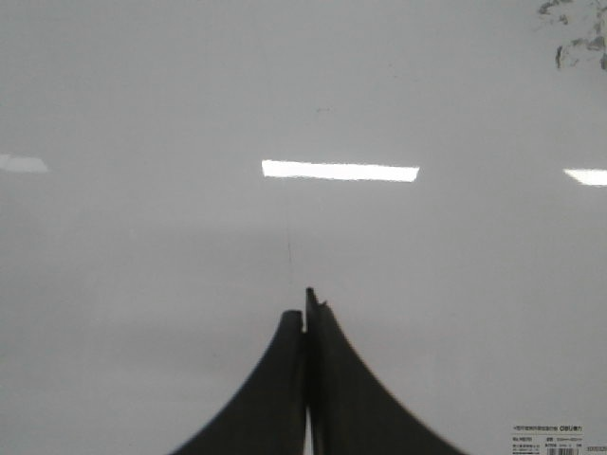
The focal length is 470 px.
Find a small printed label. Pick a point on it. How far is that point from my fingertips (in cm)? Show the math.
Where the fingertips would meet: at (312, 344), depth ≈ 11.7 cm
Small printed label: at (559, 441), depth ≈ 32.5 cm
Forward = object depth - fingertip depth = 32.5 - 11.7 = 20.8 cm
Right of the fingertips ≈ 17.6 cm
Down from the fingertips ≈ 12.3 cm
Total distance = √(forward² + right² + down²) = √(20.8² + 17.6² + 12.3²) = 29.9 cm
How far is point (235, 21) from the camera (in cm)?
30.9
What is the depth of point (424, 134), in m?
0.31
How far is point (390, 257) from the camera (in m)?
0.31
